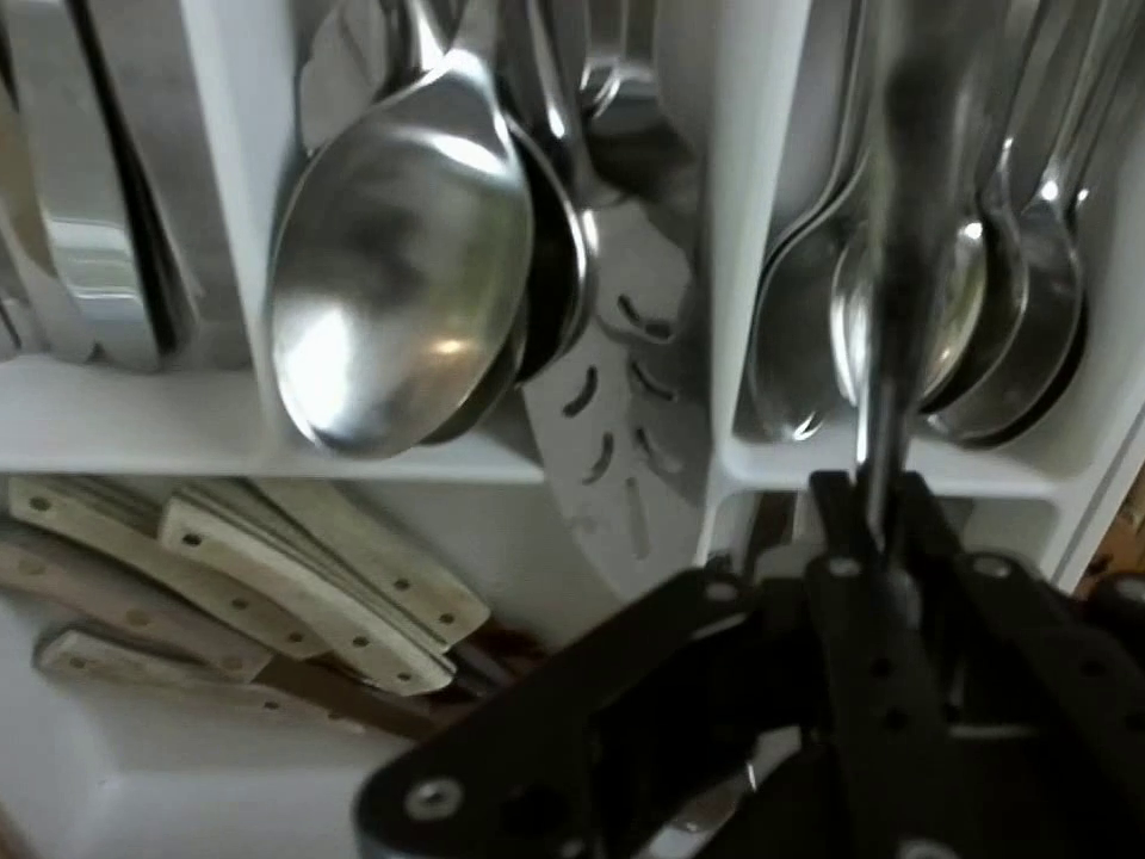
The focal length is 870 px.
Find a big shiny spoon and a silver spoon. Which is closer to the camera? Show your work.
Big shiny spoon: pixel (400, 257), depth: about 20.1 cm
Silver spoon: pixel (910, 215), depth: about 14.4 cm
Compare the depths: 14.4 < 20.1
Answer: silver spoon
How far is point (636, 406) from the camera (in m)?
0.240
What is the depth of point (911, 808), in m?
0.074
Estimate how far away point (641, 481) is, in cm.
24.5
